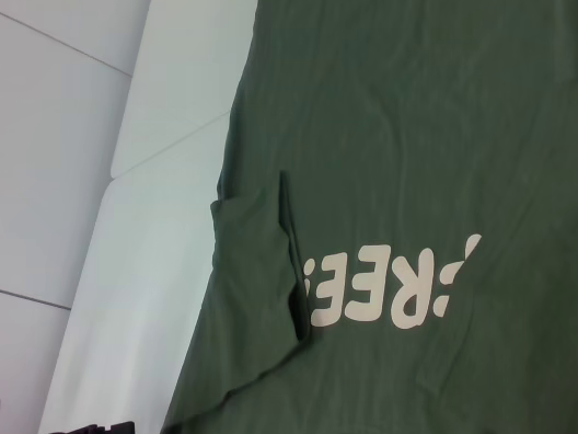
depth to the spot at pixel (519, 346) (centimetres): 33.9
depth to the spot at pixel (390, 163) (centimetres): 47.5
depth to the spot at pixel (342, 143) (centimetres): 53.3
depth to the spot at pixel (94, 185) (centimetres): 104.4
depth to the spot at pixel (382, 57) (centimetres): 52.3
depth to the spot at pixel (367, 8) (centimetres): 56.3
